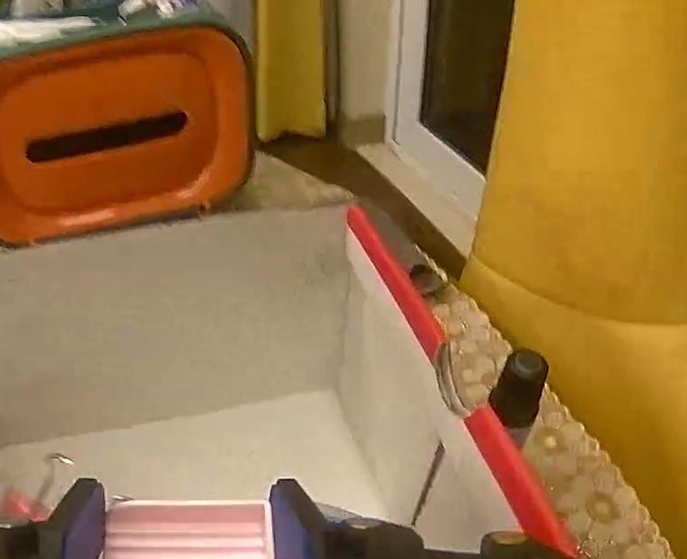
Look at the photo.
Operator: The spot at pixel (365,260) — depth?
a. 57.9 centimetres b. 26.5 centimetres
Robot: b
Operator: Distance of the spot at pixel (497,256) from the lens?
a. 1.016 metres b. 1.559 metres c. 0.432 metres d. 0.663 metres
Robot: c
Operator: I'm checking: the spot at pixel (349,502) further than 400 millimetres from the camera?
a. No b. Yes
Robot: a
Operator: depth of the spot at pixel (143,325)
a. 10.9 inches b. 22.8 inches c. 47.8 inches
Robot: a
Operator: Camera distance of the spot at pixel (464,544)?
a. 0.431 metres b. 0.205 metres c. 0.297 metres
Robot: b
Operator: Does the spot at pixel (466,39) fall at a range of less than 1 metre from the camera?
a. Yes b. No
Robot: b
